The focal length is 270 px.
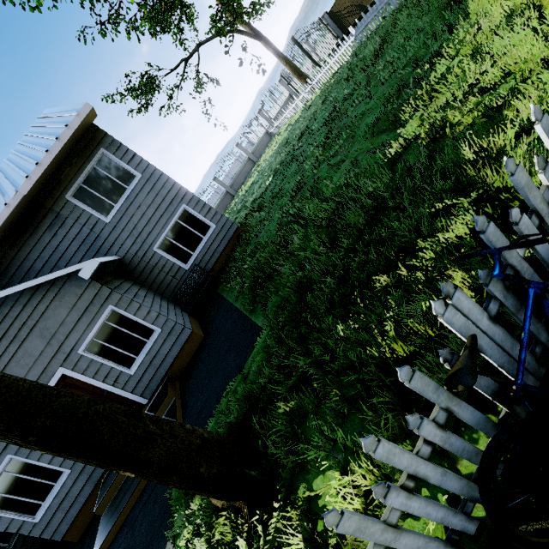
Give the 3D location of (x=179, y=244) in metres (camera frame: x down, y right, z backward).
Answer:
(-1.10, -3.51, -10.17)

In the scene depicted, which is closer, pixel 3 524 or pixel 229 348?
pixel 229 348

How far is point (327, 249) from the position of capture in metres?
4.62

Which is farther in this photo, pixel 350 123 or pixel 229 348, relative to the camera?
pixel 350 123

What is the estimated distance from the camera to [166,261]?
1003 cm

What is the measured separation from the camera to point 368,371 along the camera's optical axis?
2795 millimetres

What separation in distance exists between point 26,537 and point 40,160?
11.4m

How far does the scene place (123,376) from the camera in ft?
23.3

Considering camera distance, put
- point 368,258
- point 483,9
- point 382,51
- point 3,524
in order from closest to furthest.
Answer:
point 368,258
point 483,9
point 3,524
point 382,51

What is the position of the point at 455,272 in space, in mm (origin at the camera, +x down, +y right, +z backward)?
(-18, 1565, -2367)

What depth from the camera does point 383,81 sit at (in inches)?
287

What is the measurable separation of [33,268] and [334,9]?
29249 millimetres

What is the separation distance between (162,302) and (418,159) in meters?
8.02

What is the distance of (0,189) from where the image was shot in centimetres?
941

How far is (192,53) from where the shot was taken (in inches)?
660

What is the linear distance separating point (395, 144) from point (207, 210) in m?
7.34

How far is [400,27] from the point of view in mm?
8422

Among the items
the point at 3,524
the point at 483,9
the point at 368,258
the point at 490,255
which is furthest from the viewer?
the point at 3,524

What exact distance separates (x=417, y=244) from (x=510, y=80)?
7.86ft

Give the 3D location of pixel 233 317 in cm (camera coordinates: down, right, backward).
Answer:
(107, -101, -678)

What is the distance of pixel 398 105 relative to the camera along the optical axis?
5.54 meters

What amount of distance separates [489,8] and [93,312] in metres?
10.00

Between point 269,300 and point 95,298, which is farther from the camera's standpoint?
point 95,298
